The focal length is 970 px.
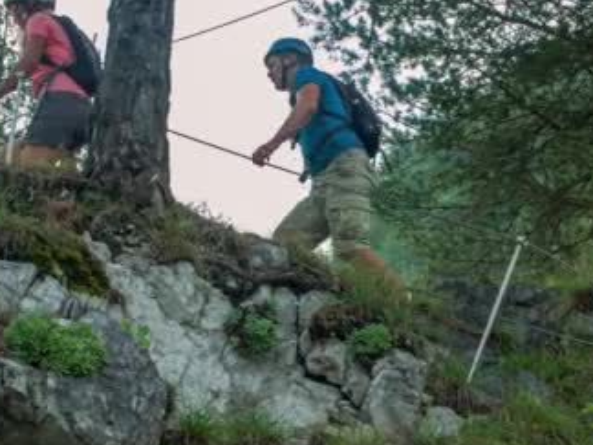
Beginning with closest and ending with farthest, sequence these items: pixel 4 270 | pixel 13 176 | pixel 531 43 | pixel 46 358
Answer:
pixel 46 358, pixel 4 270, pixel 13 176, pixel 531 43

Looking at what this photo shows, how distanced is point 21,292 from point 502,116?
502 cm

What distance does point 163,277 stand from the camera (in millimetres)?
6889

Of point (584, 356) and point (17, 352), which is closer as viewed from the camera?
point (17, 352)

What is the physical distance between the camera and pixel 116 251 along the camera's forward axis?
22.9ft

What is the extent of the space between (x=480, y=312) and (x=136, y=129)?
321 cm

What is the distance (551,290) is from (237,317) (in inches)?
120

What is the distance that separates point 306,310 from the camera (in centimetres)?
707

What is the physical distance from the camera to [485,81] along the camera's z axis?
904cm

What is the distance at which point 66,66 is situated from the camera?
802 centimetres

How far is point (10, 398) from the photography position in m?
4.75

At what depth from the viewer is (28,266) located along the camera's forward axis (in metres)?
5.93

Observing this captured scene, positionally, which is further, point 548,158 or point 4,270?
point 548,158

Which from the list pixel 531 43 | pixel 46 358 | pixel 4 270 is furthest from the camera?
pixel 531 43

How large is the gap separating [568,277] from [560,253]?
3.77ft

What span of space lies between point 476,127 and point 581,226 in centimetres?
177

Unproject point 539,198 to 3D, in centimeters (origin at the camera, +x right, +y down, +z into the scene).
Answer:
(241, -24, 952)

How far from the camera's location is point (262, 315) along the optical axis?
6.89m

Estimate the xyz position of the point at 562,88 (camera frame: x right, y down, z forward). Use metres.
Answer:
(2.50, -1.26, 9.01)

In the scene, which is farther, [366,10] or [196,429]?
[366,10]

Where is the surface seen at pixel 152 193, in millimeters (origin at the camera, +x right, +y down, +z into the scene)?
(-1099, -223, 7516)

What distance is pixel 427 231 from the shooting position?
10047 mm

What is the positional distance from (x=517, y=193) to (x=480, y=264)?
82 cm
